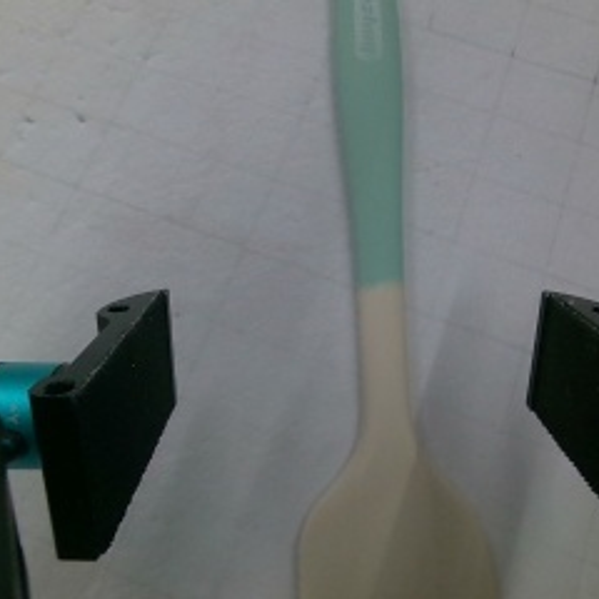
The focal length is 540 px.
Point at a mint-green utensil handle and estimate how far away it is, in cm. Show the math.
Position in the image: (368, 58)
Edges: (343, 143), (400, 143)
Size in the image = 400 − 343 = 57 px
True size ≈ 1.5 cm
Distance from the camera = focal length × true size / size in the image = 540 × 1.5 / 57 = 14.2 cm
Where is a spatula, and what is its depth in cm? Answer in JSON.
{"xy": [393, 542], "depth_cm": 11.4}
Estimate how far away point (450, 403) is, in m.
0.124
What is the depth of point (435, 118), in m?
0.144
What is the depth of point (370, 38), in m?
0.151
